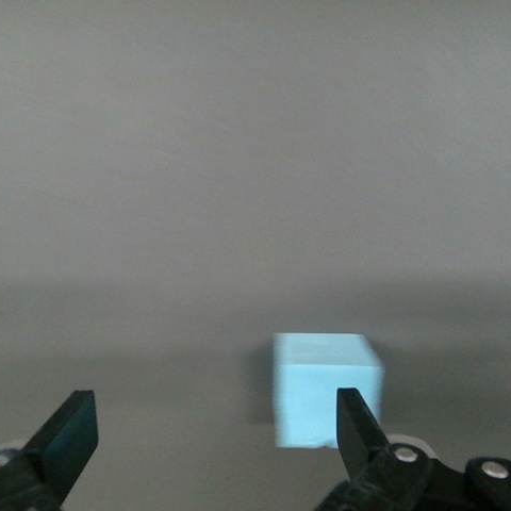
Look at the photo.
### What lateral offset separates the blue block located at (320, 384) from the gripper's fingertips in centimetres? Use a full sentence.
The TCP must translate sideways to align with the blue block located at (320, 384), by 5.9 centimetres right.

### how much further forward from the fingertips to the blue block located at (320, 384)
(in centimetres) Use a full sentence.
Depth-wise, along the approach, the blue block located at (320, 384) lies in front of the fingers by 9.6 centimetres.

